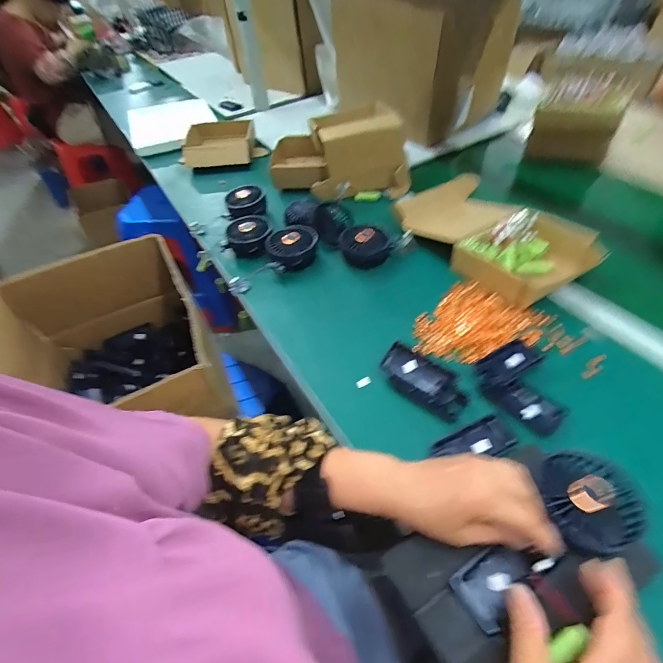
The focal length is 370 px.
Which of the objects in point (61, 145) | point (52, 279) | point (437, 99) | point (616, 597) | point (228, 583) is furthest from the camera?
point (61, 145)

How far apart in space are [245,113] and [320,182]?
2.201 feet

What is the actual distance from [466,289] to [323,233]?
0.289m

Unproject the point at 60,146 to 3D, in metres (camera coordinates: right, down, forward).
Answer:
(-1.375, -0.937, 1.855)

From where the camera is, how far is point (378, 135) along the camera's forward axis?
0.756 metres

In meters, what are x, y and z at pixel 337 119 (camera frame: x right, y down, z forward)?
(0.014, -0.458, 0.792)

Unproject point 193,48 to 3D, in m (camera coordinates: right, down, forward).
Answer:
(-0.682, -1.398, 1.805)

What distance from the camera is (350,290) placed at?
0.624 m

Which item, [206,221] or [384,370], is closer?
[384,370]

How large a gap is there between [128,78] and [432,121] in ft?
4.850

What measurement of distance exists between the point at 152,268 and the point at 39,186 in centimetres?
207.6

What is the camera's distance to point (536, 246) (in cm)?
59.5

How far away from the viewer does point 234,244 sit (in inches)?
26.37

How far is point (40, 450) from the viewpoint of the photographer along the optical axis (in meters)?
0.195

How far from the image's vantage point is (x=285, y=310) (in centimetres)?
61.9

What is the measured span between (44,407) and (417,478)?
0.279 meters

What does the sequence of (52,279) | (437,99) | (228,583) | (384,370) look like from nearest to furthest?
(228,583), (384,370), (52,279), (437,99)

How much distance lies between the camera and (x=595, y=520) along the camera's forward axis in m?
0.312

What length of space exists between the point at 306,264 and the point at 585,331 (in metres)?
0.435

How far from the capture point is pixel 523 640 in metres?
0.254

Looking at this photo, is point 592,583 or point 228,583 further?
point 592,583

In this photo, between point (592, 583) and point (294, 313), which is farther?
point (294, 313)

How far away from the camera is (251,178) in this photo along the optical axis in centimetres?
87.3
